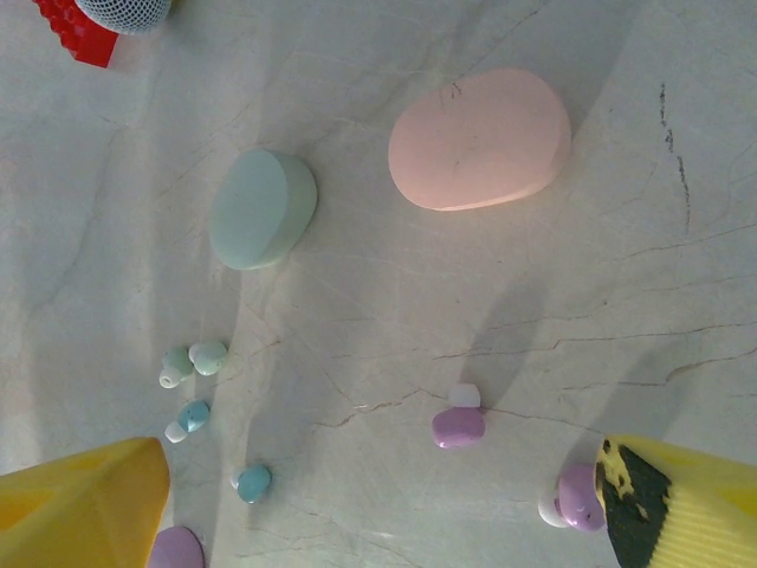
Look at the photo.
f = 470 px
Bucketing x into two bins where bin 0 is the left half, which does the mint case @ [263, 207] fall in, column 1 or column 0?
column 0
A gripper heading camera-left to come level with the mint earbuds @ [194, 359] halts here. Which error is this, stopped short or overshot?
stopped short
